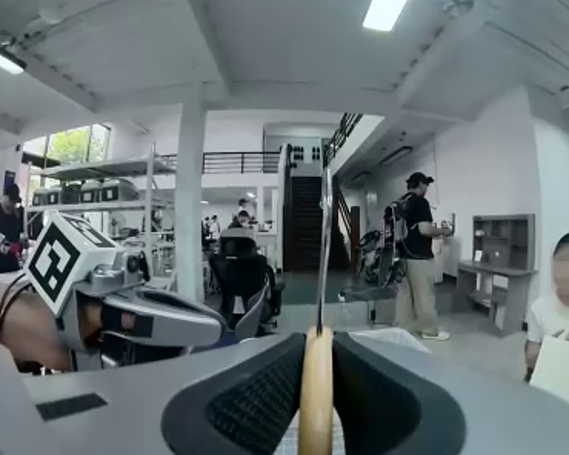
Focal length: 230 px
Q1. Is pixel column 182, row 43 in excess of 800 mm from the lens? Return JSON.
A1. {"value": true}

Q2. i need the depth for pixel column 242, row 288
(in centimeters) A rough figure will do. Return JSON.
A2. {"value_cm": 195}

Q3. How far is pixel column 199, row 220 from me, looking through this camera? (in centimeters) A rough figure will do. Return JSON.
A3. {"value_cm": 267}

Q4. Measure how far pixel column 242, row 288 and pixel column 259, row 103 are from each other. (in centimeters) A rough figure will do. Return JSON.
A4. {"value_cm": 207}

